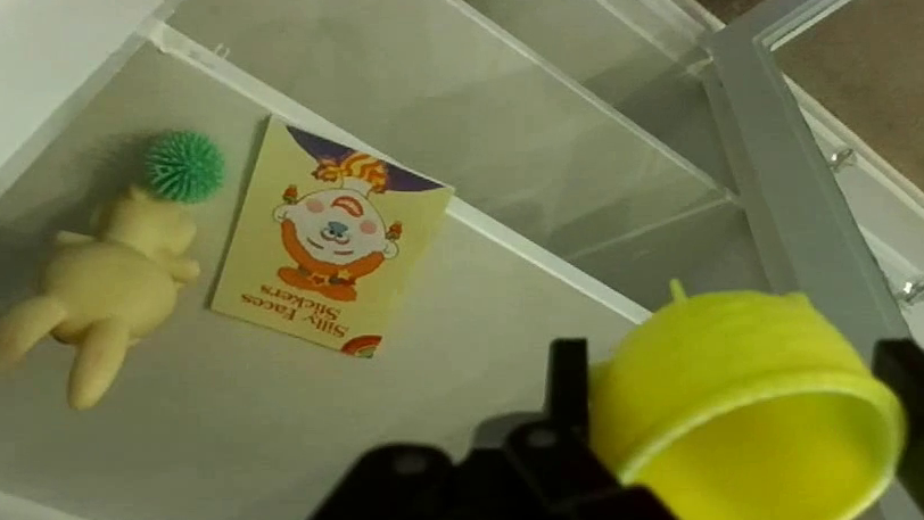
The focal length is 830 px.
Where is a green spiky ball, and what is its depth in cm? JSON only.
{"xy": [182, 159], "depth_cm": 42.4}
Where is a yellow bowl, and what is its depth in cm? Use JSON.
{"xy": [723, 455], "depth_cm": 16.7}
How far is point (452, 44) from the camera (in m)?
0.71
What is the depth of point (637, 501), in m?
0.10
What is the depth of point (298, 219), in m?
0.47
